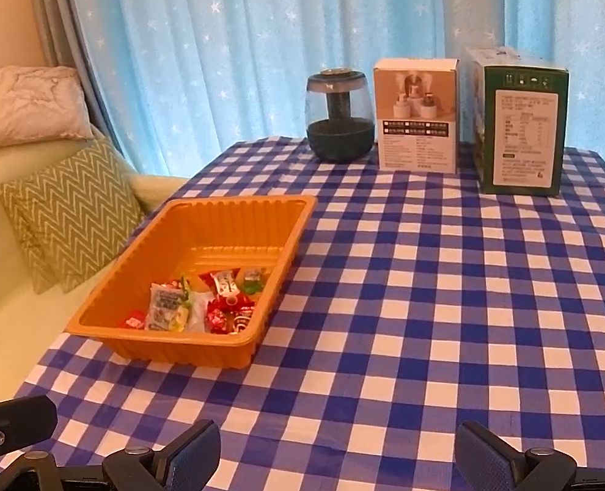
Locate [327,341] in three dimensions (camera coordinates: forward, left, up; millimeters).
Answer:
(449, -24, -96)

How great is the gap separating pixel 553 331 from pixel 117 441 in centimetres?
44.0

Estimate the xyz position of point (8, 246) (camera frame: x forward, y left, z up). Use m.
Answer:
(1.247, 0.941, 0.035)

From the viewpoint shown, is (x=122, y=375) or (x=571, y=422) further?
(x=122, y=375)

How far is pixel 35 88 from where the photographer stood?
4.348 ft

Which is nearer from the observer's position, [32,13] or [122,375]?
[122,375]

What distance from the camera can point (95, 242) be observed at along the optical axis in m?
1.31

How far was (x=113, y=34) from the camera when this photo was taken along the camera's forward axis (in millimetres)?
1367

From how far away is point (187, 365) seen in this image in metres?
0.44

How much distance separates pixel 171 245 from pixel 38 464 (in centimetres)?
54.8

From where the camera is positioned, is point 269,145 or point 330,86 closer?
point 330,86

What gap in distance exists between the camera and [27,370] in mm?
974

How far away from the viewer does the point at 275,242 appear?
610 millimetres

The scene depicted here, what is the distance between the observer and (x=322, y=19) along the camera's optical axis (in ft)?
3.29

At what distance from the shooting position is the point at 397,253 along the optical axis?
1.840ft

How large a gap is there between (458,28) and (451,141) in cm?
27.9

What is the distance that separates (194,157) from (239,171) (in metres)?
0.70
